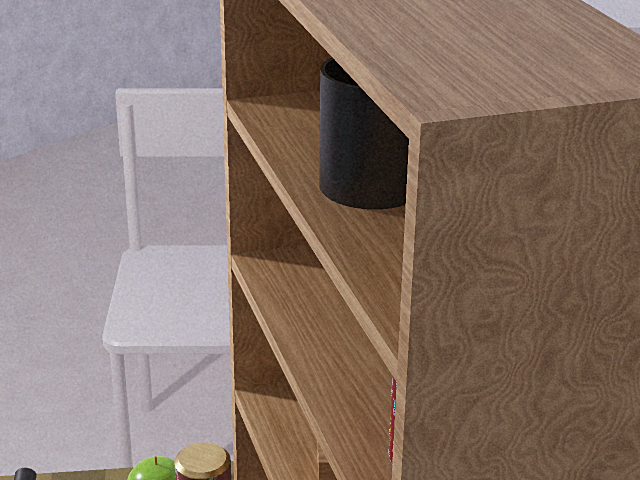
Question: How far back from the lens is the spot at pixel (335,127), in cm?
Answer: About 82.4 cm.

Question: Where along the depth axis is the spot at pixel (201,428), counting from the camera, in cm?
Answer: About 291.7 cm.

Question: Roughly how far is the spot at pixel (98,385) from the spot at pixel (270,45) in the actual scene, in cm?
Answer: About 219.6 cm.

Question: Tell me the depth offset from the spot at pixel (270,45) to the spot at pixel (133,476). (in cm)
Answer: About 21.6 cm.

